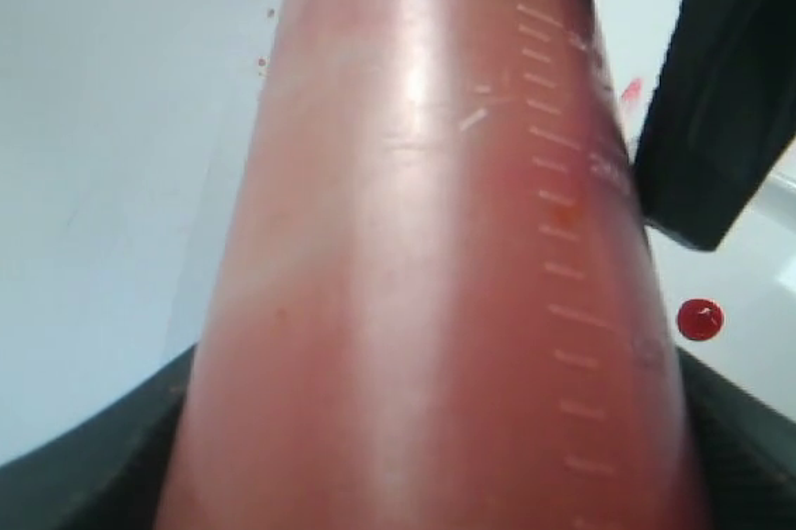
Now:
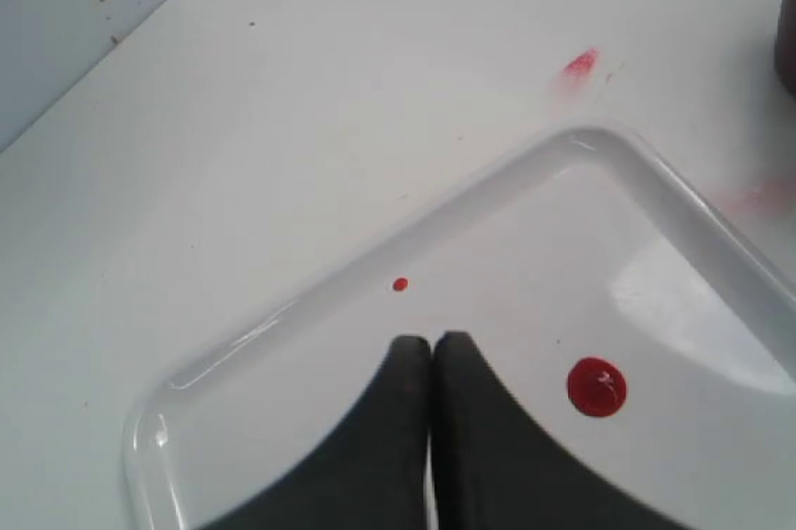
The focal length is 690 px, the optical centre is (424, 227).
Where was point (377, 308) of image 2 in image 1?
hidden
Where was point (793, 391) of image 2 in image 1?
out of view
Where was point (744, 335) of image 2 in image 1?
out of view
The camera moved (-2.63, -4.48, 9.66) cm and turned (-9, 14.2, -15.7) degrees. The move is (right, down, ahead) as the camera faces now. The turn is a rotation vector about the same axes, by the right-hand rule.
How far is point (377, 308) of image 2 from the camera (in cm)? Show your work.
Same point in image 1: hidden, so can't triangulate
Depth: about 30.6 cm
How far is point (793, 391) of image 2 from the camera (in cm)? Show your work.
Same point in image 1: out of view, so can't triangulate
Depth: about 23.9 cm
